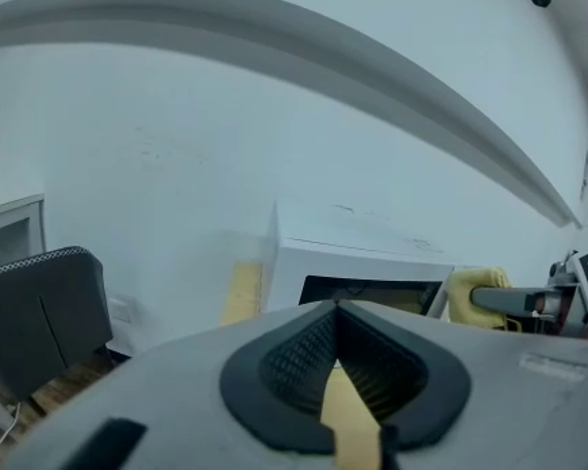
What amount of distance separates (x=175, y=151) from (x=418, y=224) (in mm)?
951

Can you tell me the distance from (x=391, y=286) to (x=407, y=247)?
10.3cm

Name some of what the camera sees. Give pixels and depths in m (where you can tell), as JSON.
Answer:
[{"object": "white microwave", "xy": [354, 274], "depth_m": 0.284}, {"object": "black chair", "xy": [31, 320]}, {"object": "cloth", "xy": [461, 311], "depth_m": 0.208}]

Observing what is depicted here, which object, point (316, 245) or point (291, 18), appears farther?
point (291, 18)

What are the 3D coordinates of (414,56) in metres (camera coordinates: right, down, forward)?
(0.334, -0.519, 0.386)

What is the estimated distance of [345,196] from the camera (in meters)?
0.687

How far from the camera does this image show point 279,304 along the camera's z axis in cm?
28.6

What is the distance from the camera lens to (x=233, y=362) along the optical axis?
65 mm

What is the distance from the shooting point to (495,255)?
92.8 centimetres

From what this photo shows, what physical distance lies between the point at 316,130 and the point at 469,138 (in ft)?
2.434

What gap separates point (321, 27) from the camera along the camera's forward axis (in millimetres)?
396

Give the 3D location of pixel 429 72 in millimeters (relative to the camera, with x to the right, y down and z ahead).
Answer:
(396, -490, 408)

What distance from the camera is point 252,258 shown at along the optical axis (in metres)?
0.722

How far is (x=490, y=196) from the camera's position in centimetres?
77.7

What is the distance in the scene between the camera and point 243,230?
68.5 cm

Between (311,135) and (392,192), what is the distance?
1.231 feet

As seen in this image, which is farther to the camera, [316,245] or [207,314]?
[207,314]

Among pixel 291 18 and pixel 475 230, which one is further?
pixel 475 230
